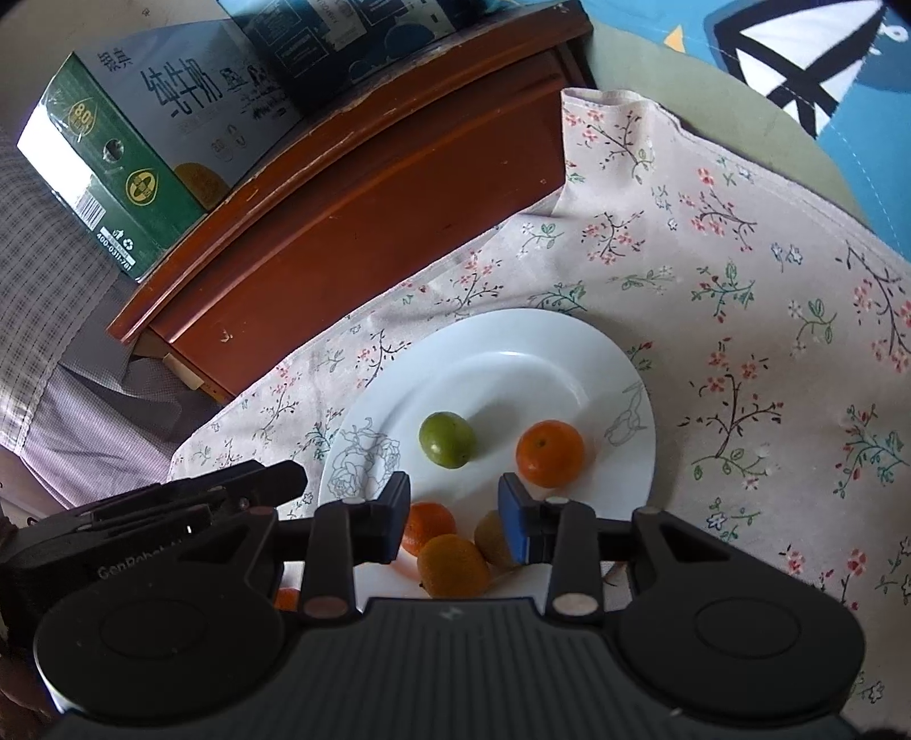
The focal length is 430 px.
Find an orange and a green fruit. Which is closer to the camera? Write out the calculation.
Orange: at (552, 448), depth ≈ 18.7 cm
Green fruit: at (447, 440), depth ≈ 22.2 cm
Compare the depths: 18.7 < 22.2
Answer: orange
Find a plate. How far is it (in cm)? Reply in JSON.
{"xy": [513, 368], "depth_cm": 25.6}
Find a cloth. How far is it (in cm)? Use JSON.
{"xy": [760, 314], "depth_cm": 18.5}
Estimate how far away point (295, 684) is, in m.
0.040
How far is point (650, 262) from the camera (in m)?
0.251
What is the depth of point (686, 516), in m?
0.160
